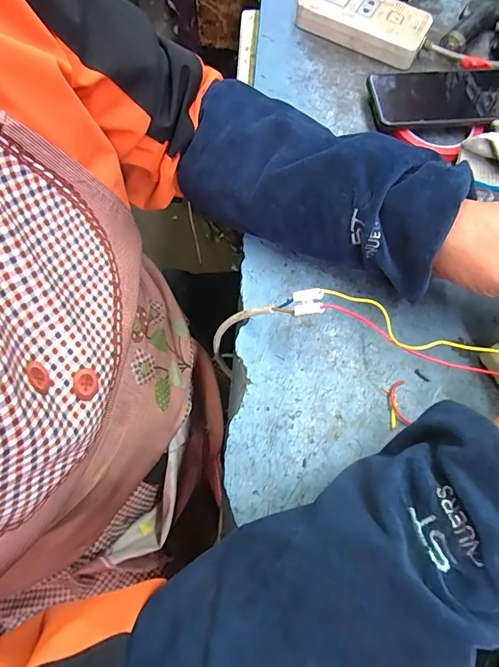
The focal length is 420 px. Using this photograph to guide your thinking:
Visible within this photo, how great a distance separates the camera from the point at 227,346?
394 millimetres

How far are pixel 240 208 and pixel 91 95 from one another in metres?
0.127

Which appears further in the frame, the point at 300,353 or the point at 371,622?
the point at 300,353

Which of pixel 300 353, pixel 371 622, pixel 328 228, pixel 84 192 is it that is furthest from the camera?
pixel 300 353

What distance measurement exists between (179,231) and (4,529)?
3.761ft

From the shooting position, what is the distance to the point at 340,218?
0.293 meters

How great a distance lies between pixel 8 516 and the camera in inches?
9.11

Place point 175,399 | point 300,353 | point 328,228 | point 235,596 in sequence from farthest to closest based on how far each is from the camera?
point 175,399, point 300,353, point 328,228, point 235,596

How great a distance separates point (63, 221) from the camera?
24.2 centimetres

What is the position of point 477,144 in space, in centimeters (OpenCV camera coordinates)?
(22.1, -18.3, 37.3)

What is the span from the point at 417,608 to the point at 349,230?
22.0 cm

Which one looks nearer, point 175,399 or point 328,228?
point 328,228

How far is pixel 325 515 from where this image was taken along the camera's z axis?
228mm

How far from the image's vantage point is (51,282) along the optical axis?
227 mm

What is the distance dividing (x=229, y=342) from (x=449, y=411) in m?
0.203

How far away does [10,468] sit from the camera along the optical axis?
0.636 ft

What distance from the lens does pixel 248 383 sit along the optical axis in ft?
1.093

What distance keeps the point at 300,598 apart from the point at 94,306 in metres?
0.185

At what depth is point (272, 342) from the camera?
0.347 meters

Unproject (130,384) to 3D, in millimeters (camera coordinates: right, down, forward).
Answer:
(-97, 39, 363)

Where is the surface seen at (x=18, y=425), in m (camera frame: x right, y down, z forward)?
(-0.096, 0.036, 0.188)

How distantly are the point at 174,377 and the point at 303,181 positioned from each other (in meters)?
0.218
